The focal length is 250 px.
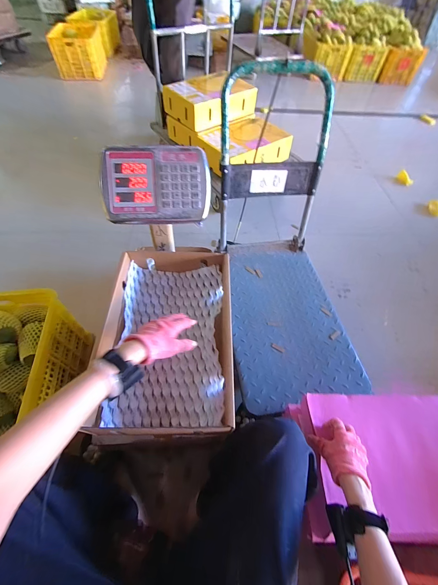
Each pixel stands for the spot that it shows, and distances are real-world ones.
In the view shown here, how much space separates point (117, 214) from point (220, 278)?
288 mm

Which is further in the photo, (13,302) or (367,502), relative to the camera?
(13,302)

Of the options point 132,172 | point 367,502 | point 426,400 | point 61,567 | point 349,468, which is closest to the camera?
point 61,567

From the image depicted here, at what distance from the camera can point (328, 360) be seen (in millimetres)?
820

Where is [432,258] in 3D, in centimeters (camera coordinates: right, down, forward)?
(105.0, -16.8, 123.6)

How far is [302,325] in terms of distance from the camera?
88.3 centimetres

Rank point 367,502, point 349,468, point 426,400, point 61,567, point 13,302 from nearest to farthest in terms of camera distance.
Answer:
point 61,567 < point 367,502 < point 349,468 < point 426,400 < point 13,302

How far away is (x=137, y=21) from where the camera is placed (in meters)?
1.365

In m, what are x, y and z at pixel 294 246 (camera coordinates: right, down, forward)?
(0.327, -0.196, 1.079)

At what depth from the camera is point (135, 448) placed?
73.5cm

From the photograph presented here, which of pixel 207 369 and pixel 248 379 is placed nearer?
pixel 207 369

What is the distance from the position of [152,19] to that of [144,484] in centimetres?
185.5

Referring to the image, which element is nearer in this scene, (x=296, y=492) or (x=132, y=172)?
(x=296, y=492)

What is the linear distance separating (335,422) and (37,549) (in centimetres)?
55.3

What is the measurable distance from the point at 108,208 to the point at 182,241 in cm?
110.5

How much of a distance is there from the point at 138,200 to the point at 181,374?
1.322 feet

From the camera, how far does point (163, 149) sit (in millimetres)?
565

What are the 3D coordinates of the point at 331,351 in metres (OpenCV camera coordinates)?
(0.377, 0.197, 0.837)

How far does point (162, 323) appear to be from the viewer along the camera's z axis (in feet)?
1.536

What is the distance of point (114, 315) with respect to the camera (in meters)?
0.555

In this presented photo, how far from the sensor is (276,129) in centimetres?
127.6

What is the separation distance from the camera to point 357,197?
62.26 inches

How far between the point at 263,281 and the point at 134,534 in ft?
2.604
